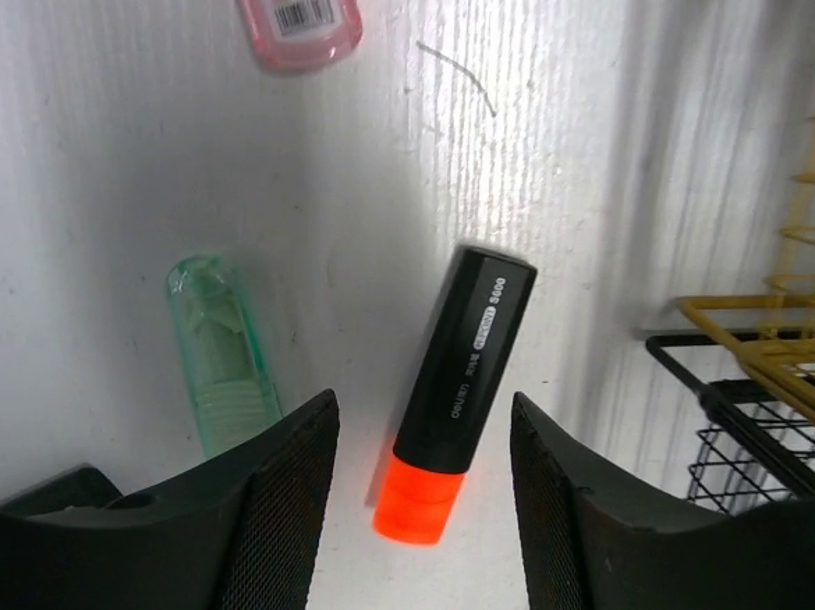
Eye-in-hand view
Query: Approach-axis distance from fingertips to the pink-capped highlighter at (296, 34), please. Roughly is fine. Write numbers in words.
Result: Fifty-six millimetres.
Query: State whether the black rack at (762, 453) appears left or right of the gripper.
Result: Right.
Query: What is the depth gap between the gripper fingertips and the orange-capped highlighter at (478, 323), along the approach direction only? Roughly is fine. Write numbers in words.
Result: Twenty-nine millimetres.
Query: I'm aiming for the orange-capped highlighter at (478, 323): left or right from here?
Result: Right.
Query: What's the distance from my viewpoint to the black rack? Roughly is fine. Write numbers in words.
Result: One hundred thirty-one millimetres.
Query: Would the gripper have to move left or right to meet the pink-capped highlighter at (296, 34)?
Result: Left.
